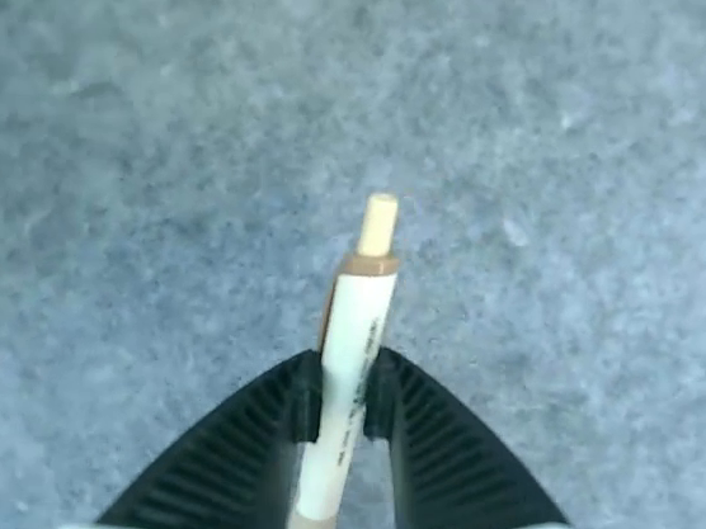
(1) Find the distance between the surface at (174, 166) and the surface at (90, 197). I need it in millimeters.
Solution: 24mm.
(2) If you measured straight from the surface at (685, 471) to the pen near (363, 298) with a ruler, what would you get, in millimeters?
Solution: 107mm.
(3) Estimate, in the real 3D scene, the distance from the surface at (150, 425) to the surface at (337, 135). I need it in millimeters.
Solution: 101mm.
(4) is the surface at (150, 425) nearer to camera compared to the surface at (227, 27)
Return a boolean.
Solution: False
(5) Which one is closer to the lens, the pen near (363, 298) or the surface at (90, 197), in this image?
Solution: The pen near (363, 298).
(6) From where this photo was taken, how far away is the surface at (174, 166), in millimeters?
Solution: 143mm.
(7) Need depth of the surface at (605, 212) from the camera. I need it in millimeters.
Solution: 133mm.
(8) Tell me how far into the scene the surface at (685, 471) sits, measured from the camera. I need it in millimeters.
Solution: 153mm.
